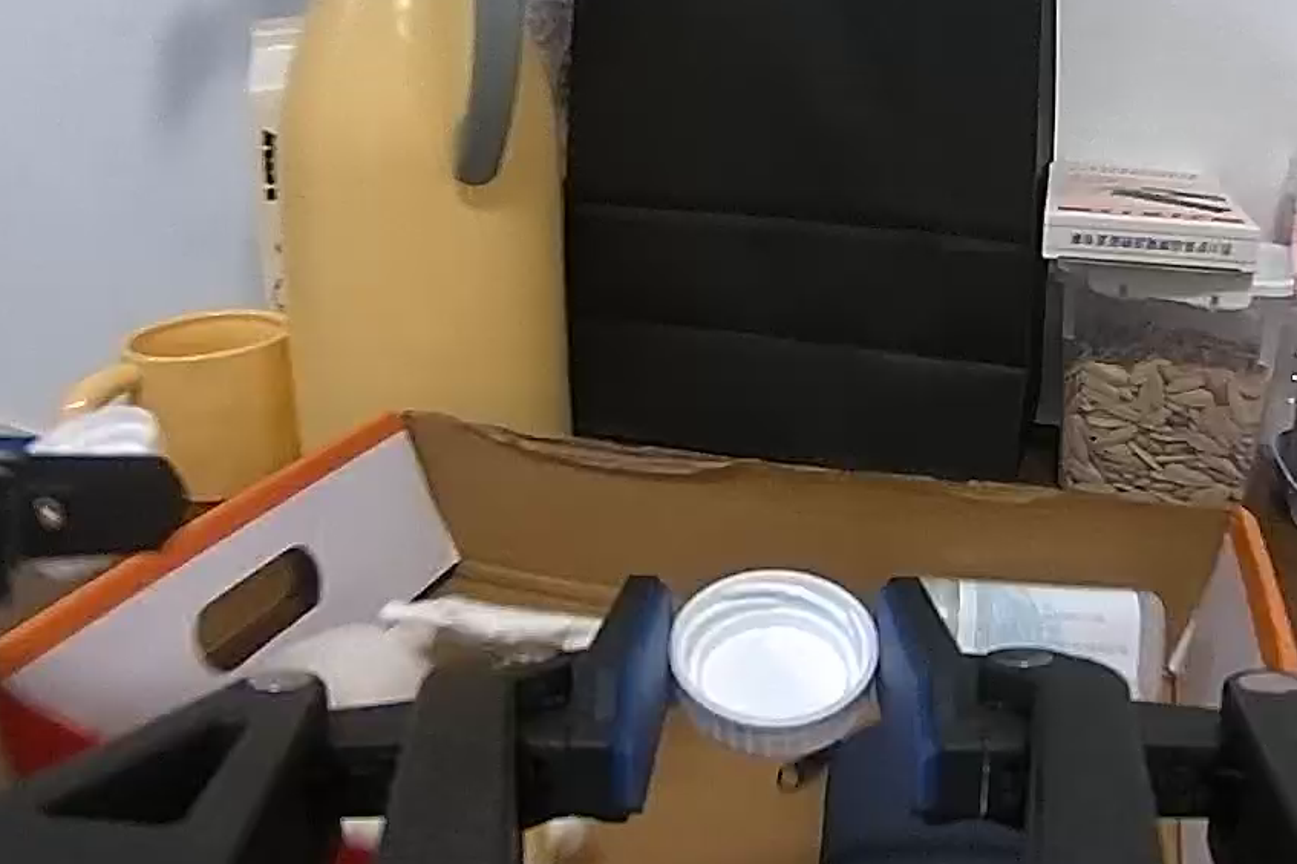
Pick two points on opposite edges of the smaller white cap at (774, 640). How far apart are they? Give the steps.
Actual size ≈ 2.2 cm
Edge pixels: (774, 570), (774, 762)
Apparent size = 762 - 570 = 192 px
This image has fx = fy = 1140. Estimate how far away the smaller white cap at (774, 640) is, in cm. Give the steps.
Distance from the camera = focal length · actual size / apparent size = 1140 · 2.2 / 192 = 13.1 cm
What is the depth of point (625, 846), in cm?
30.8
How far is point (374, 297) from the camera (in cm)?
48.7
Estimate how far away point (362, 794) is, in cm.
9.1
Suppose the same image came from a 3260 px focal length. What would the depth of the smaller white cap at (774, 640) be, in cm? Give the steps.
Distance from the camera = focal length · actual size / apparent size = 3260 · 2.2 / 192 = 37.4 cm
